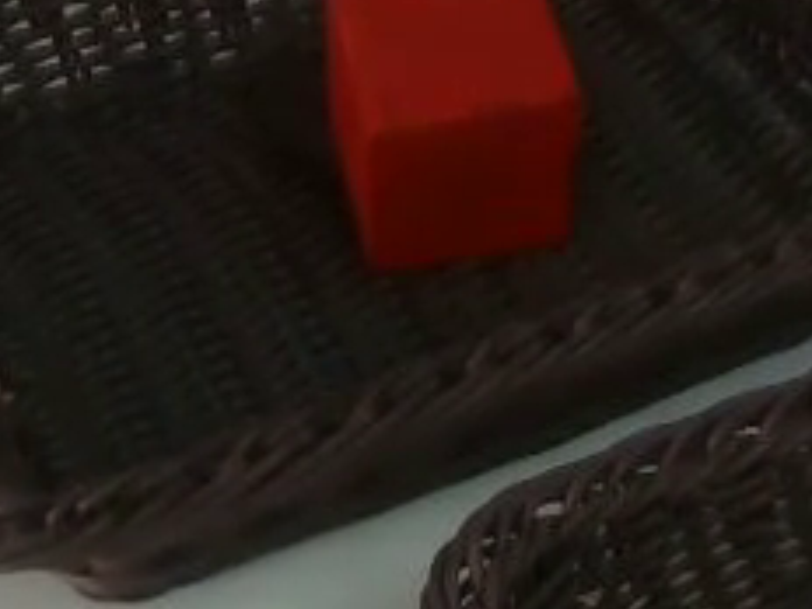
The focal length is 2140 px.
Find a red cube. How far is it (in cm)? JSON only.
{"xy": [449, 61], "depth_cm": 48.1}
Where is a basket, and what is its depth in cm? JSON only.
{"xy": [22, 110], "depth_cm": 54.5}
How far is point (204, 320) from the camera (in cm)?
51.1
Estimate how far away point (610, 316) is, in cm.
44.0
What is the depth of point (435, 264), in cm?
51.4
